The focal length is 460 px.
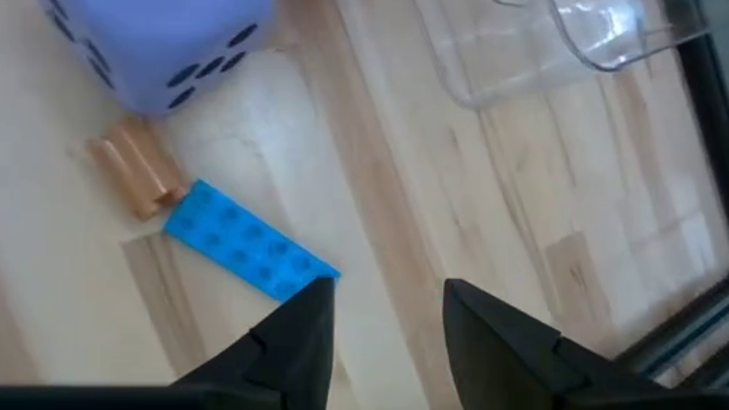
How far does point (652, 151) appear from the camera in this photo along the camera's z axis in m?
0.408

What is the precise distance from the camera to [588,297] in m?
0.363

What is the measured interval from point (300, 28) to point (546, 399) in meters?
0.265

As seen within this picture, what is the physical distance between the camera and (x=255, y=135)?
26.4 centimetres

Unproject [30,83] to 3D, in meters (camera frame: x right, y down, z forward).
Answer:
(-0.163, -0.059, 0.218)

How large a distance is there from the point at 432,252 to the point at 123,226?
0.613ft

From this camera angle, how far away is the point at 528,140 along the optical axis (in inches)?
13.79

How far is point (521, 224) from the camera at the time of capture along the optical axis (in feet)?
1.117

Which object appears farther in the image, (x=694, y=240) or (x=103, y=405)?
(x=694, y=240)

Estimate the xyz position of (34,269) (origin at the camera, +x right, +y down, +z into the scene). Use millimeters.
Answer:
(-158, 31, 212)

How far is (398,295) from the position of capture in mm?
293

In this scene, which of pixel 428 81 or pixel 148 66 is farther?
pixel 428 81

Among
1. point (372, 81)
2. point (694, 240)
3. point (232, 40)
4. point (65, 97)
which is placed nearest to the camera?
point (232, 40)

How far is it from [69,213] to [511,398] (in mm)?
227

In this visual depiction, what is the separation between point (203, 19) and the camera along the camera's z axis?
0.584 ft

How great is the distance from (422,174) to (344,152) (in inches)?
2.26

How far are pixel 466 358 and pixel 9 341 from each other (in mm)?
222

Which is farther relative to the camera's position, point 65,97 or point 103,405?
point 65,97

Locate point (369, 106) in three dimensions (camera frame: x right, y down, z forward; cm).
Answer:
(0.3, -6.3, 29.6)

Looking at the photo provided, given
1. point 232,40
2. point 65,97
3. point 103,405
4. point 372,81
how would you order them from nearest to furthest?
point 103,405, point 232,40, point 65,97, point 372,81

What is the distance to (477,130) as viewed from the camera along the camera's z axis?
331mm

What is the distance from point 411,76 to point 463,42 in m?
0.053

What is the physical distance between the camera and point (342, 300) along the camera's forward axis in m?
0.277
